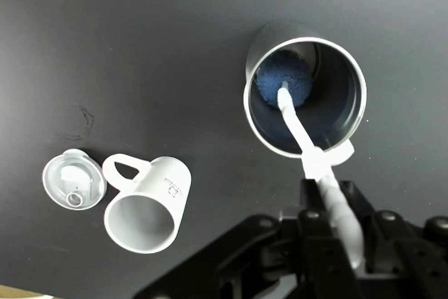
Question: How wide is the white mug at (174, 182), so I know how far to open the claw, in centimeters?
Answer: 8.6 centimeters

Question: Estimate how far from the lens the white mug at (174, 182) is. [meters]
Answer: 0.429 meters

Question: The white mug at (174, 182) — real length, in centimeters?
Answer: 12.6 centimeters

